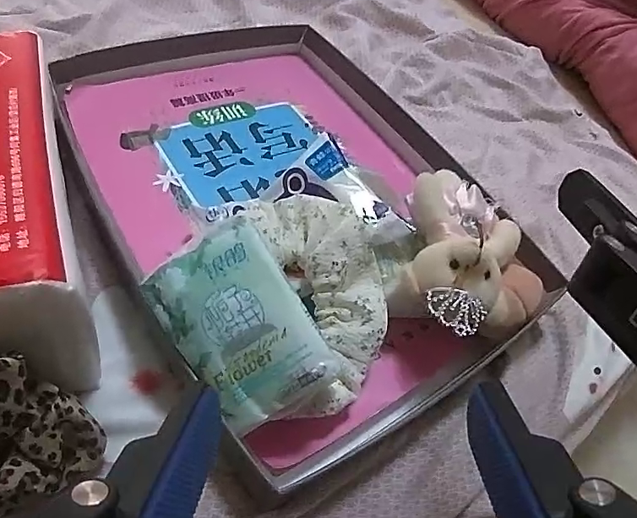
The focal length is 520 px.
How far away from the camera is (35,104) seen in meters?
0.206

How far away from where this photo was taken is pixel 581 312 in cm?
32.9

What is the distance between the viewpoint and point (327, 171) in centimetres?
27.5

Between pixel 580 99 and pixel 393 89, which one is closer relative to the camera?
pixel 393 89

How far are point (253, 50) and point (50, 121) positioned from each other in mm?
224

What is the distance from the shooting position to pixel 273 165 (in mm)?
332

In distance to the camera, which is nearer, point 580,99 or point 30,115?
point 30,115

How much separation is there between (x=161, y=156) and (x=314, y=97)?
140 mm

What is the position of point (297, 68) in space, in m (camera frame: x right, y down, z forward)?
(-0.019, -0.159, 0.413)

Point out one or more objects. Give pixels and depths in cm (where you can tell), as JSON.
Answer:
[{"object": "shallow dark tray", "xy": [533, 258]}, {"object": "green tissue pack", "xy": [243, 318], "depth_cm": 19.8}, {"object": "floral scrunchie", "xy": [339, 262], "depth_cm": 24.5}, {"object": "beige plush rabbit", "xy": [465, 258], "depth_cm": 24.2}]

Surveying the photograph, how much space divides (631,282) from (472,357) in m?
0.165

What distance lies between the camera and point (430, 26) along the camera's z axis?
0.515 metres

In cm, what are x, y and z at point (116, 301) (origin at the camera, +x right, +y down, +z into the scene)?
(-10.1, 2.1, 24.5)

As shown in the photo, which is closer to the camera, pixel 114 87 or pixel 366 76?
pixel 114 87

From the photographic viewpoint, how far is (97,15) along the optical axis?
1.252 feet

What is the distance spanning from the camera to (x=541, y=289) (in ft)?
0.924

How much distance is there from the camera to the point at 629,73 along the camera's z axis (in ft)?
1.588

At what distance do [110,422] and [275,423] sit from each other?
75 mm
